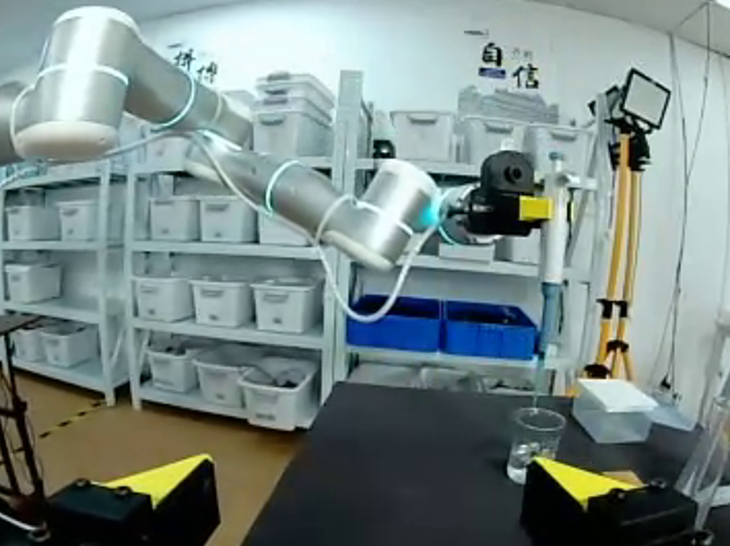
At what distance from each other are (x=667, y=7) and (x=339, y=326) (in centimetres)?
273.9

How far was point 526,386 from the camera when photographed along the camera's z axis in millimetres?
2280

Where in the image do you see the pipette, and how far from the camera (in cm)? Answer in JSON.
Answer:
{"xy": [549, 252], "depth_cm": 43.9}

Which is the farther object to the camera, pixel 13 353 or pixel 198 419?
pixel 13 353

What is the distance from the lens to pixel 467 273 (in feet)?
7.879

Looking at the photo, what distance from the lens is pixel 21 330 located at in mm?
2366

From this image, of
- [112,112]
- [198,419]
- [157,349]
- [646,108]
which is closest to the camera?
[112,112]

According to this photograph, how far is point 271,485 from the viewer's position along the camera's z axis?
1.614 m

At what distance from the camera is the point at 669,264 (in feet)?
7.264

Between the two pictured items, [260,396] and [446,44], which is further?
[446,44]

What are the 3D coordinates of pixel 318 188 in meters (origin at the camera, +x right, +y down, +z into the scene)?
(-0.073, -0.135, 0.681)

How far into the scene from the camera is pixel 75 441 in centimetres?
169.4

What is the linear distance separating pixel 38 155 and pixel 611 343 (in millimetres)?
2218

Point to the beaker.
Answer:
(535, 439)

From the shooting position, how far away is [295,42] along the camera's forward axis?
8.010ft

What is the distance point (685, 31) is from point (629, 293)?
1.923 meters

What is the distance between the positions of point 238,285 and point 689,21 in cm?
317.8

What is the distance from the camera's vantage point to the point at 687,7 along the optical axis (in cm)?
170.6

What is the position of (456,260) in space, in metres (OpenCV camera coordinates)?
(0.393, -0.056, 1.845)
